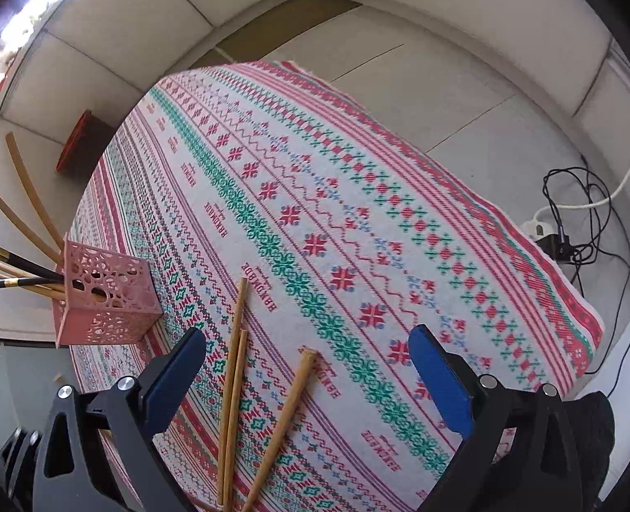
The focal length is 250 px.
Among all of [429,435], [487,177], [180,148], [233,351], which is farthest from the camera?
[487,177]

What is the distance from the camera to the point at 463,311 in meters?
0.126

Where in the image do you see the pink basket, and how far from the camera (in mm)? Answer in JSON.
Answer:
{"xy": [107, 304], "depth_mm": 150}

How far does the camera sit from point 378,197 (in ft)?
0.504

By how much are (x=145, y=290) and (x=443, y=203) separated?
25.7 cm

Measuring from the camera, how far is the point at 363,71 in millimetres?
483

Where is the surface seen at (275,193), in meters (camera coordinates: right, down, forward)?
(-0.029, -0.046, 0.181)

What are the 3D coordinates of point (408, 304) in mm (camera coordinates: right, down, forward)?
(54, 28, 138)

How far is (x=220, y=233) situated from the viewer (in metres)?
0.194

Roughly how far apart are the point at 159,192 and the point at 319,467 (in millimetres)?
304

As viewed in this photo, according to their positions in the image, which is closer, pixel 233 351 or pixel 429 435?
pixel 429 435

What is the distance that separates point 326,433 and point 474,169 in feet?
1.500

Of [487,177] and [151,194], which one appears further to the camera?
[487,177]

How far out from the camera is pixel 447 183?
0.149 metres

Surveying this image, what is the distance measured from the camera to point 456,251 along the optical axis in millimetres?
132

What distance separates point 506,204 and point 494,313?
0.346 metres

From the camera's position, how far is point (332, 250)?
0.522 ft

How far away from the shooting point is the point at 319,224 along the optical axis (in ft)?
0.542
